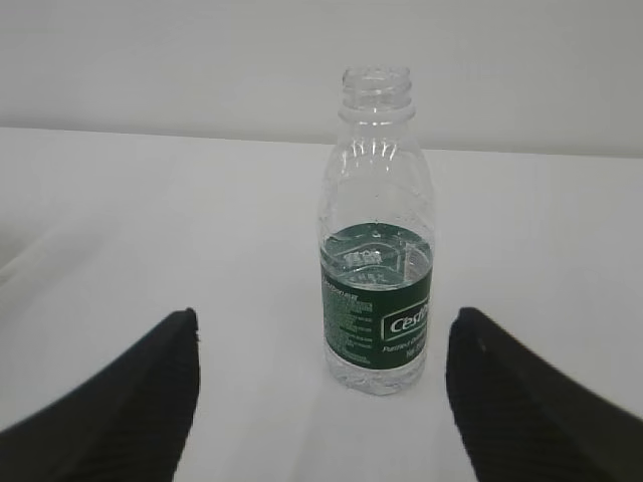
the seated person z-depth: not in frame
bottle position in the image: (377, 302)
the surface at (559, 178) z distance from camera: 490 millimetres
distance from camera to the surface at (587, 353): 308 millimetres
